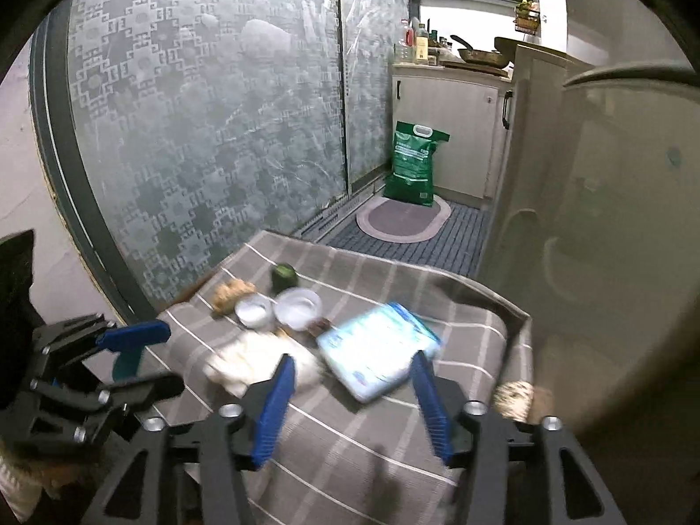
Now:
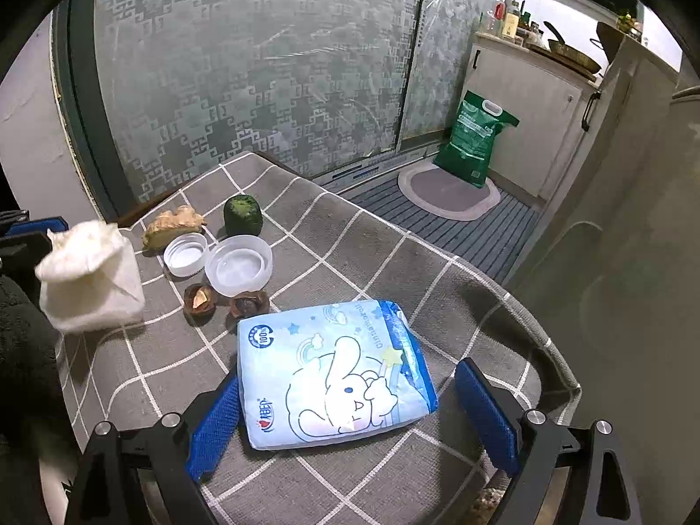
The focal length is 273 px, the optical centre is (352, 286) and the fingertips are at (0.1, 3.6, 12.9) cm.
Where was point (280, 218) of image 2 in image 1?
[309, 274]
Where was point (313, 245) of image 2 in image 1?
[337, 284]
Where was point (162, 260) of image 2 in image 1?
[233, 320]
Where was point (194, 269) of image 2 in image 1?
[264, 320]
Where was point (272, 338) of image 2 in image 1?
[341, 340]
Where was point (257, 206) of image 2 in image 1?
[293, 269]
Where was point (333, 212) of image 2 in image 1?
[344, 261]
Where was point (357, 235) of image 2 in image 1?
[364, 271]
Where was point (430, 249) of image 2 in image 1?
[412, 267]
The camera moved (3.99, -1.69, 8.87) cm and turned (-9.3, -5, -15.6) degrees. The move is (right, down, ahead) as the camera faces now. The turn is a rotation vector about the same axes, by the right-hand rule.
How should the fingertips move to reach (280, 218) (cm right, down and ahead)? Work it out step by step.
In image 1: (309, 274)
Lens distortion: small
With the camera's turn undone = (309, 274) rotated by (9.3, 5, 15.6) degrees = (343, 222)
Disparity in x = 343 - 280 = 63 px
Pixels from centre = 343 - 352 = -9 px
Depth = (focal length * move right - pixels from centre * move ahead) / disparity = (273 * 3.99 - (-9) * 8.87) / 63 = (1089.27 - (-79.83)) / 63 = 1169.1 / 63 = 18.6 cm
Right of the camera ~ -5.1 cm
Down from the camera ~ -4.8 cm
Offset = (right, down, depth) - fingertips = (-5.1, -4.8, 18.6) - (0.1, 3.6, 12.9) = (-5.2, -8.4, 5.7) cm
Between the fingers? no
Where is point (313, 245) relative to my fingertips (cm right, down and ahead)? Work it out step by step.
In image 1: (337, 284)
Lens distortion: small
With the camera's turn undone = (337, 284) rotated by (9.3, 5, 15.6) degrees = (368, 239)
Disparity in x = 368 - 313 = 55 px
Pixels from centre = 368 - 352 = 16 px
Depth = (focal length * move right - pixels from centre * move ahead) / disparity = (273 * 3.99 - 16 * 8.87) / 55 = (1089.27 - 141.92) / 55 = 947.35 / 55 = 17.2 cm
Right of the camera = (x - centre x) * depth / focal length = (313 - 352) * 17.2 / 273 = -2.5 cm
Down from the camera = (y - centre y) * depth / focal length = (245 - 286) * 17.2 / 273 = -2.6 cm
Offset = (right, down, depth) - fingertips = (-2.5, -2.6, 17.2) - (0.1, 3.6, 12.9) = (-2.6, -6.2, 4.3) cm
Between the fingers? no
